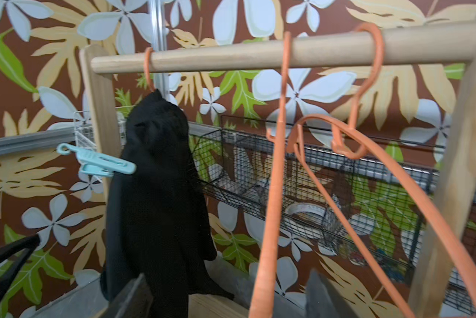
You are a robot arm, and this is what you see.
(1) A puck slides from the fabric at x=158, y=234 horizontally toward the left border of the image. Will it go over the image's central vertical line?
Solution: No.
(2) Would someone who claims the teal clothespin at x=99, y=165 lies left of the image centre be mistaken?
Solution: No.
